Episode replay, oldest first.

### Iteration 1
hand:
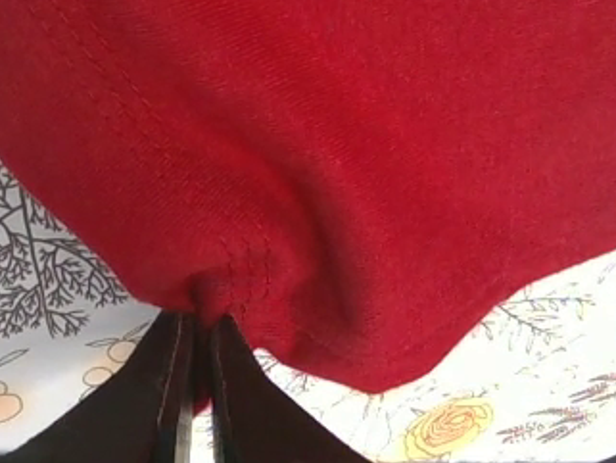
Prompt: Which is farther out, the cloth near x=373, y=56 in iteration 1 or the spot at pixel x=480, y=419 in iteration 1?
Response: My answer is the spot at pixel x=480, y=419 in iteration 1.

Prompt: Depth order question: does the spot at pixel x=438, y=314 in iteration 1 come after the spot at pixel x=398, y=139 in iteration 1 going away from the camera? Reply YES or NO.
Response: YES


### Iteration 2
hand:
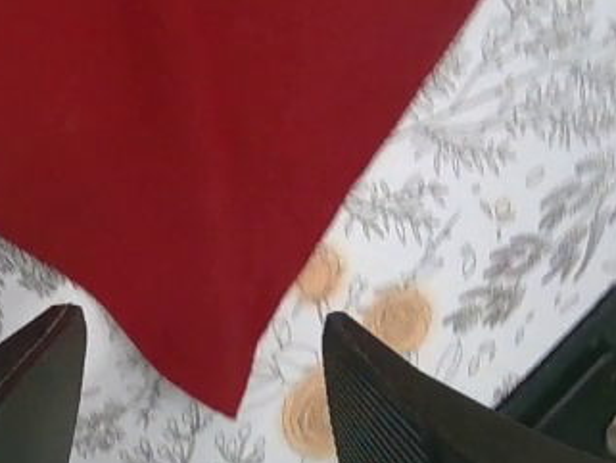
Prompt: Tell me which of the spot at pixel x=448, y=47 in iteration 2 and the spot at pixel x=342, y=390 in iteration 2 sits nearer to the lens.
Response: Closer: the spot at pixel x=342, y=390 in iteration 2

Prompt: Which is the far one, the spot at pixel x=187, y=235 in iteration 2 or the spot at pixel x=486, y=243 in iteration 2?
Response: That's the spot at pixel x=486, y=243 in iteration 2.


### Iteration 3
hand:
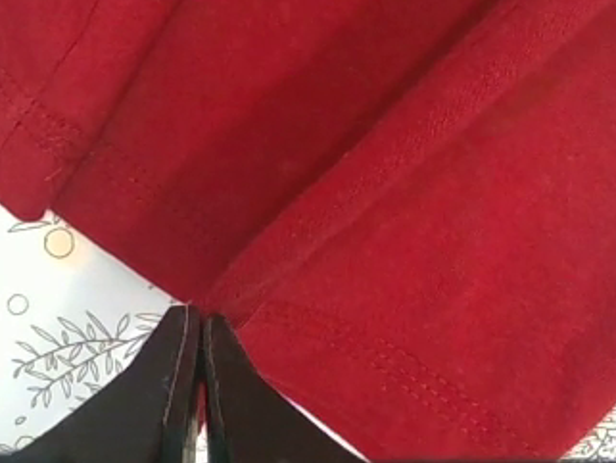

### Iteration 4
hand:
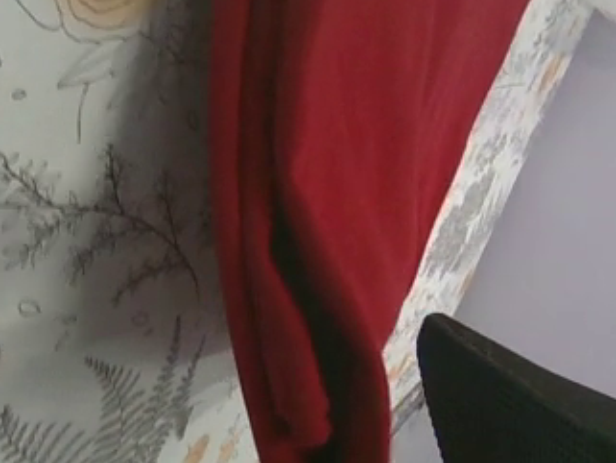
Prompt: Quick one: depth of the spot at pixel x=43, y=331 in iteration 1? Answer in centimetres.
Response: The depth is 14.4 cm.

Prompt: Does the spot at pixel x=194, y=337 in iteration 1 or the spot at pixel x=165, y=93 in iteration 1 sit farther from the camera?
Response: Farther: the spot at pixel x=194, y=337 in iteration 1


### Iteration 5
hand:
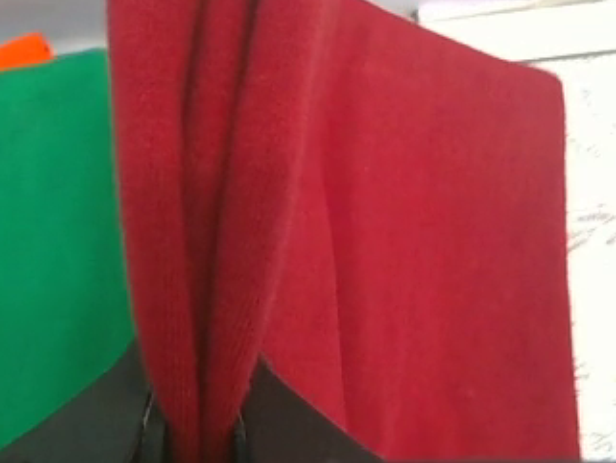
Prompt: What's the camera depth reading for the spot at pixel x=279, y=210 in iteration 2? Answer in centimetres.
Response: Around 25.2 cm.

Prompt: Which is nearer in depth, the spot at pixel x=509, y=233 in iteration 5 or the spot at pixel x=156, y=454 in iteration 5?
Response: The spot at pixel x=156, y=454 in iteration 5.

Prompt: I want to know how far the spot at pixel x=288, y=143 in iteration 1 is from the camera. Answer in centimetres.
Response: I'd estimate 12.9 cm.

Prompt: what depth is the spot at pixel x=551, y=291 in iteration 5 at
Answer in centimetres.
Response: Approximately 28.3 cm.

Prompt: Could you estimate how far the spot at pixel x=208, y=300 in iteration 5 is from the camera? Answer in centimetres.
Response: The camera is 9.6 cm from the spot at pixel x=208, y=300 in iteration 5.

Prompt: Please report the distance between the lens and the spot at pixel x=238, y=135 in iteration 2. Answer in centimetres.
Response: The camera is 24.0 cm from the spot at pixel x=238, y=135 in iteration 2.

